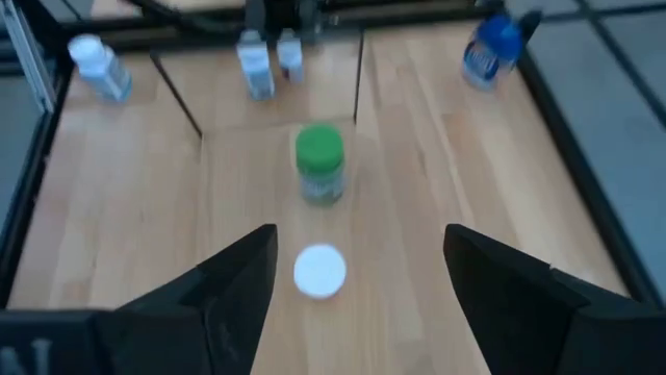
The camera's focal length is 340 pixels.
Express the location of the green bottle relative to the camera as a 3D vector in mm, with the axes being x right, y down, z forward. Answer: (-12, -23, 310)
